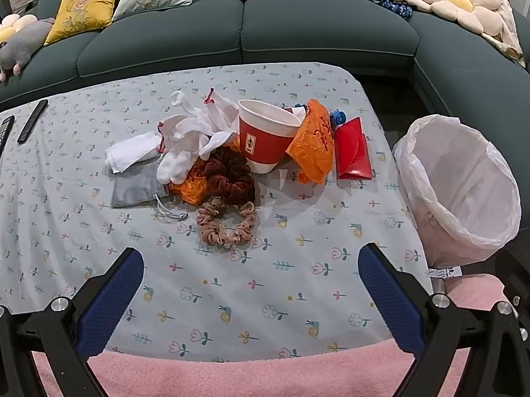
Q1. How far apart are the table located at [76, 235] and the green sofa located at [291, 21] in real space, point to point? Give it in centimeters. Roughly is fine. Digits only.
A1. 90

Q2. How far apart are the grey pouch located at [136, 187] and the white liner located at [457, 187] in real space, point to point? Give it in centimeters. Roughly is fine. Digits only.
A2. 61

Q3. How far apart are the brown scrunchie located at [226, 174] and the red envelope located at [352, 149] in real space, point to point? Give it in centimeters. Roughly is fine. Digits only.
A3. 18

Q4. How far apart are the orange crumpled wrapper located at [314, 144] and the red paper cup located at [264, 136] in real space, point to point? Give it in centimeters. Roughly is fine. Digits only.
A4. 6

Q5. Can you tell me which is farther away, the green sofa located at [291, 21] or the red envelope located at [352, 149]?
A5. green sofa

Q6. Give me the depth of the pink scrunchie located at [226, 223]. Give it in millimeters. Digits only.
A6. 331

